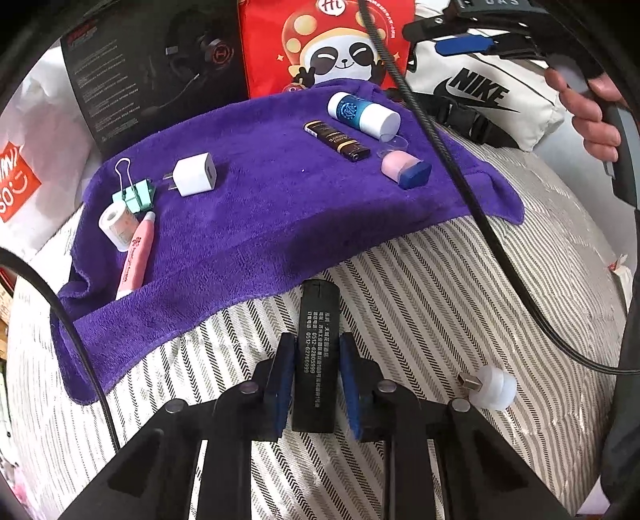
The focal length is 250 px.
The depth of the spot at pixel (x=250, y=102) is 211mm.
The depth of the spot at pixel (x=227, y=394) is 74mm.
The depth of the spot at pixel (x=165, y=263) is 146mm.
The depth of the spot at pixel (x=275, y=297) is 139mm.
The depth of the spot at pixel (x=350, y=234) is 130mm.
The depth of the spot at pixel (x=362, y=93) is 233mm.
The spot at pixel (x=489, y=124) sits 221mm from the camera.
